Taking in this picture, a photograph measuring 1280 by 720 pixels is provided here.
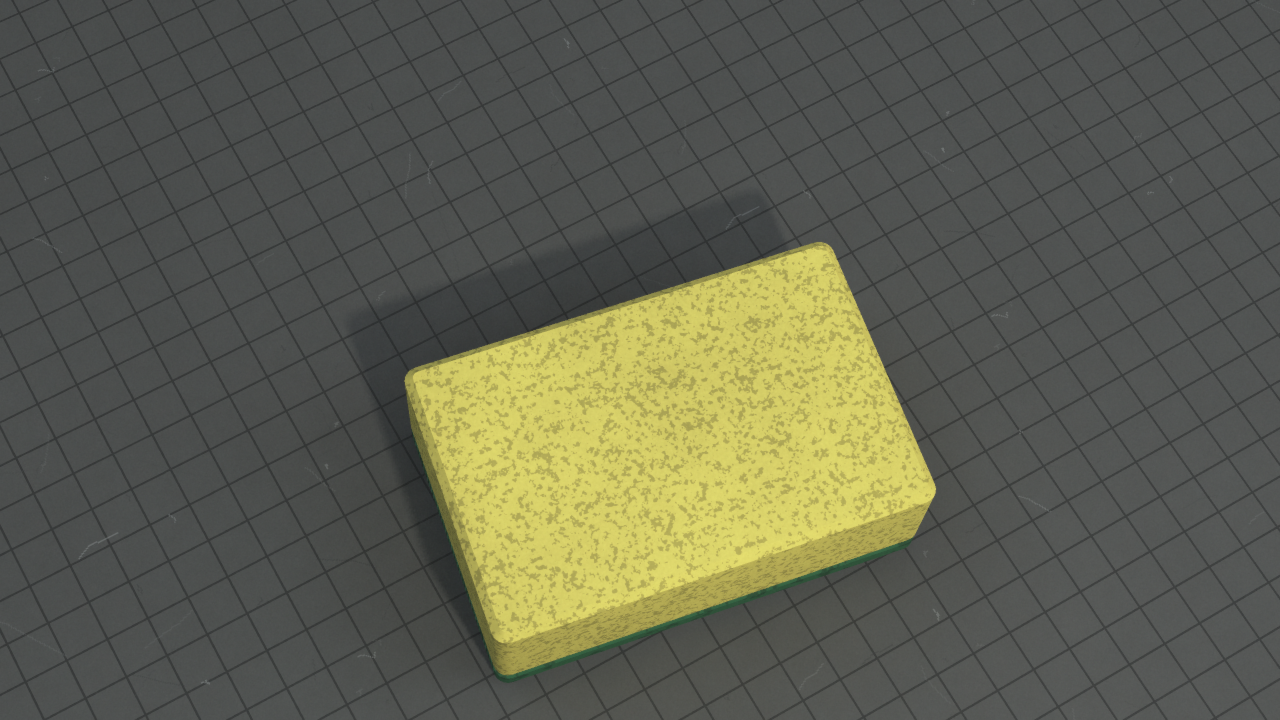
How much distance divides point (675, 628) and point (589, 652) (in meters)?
0.022

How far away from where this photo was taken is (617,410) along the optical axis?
512mm

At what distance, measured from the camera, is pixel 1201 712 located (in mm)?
529

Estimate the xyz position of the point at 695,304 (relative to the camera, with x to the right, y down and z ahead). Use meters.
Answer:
(0.013, -0.013, 0.524)

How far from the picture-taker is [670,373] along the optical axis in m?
0.517

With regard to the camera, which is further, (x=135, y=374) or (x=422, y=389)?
(x=135, y=374)

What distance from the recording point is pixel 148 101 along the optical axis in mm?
581

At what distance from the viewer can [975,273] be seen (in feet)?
1.876

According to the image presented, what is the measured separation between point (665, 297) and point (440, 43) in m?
0.113

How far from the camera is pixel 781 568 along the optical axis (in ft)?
1.695

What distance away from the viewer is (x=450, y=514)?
0.503 m

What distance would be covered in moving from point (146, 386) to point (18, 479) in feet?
0.124

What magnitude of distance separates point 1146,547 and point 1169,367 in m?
0.049

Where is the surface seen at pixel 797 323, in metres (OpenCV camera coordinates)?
(0.037, -0.009, 0.523)

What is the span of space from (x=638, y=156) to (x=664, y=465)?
106mm

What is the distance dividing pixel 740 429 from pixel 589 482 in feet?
0.122

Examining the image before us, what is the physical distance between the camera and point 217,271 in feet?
1.846

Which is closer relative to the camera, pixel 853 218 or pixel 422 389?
pixel 422 389

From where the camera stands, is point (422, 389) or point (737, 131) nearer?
point (422, 389)

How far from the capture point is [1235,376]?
1.849 ft

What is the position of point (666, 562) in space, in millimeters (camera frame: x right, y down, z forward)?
(6, 45, 499)
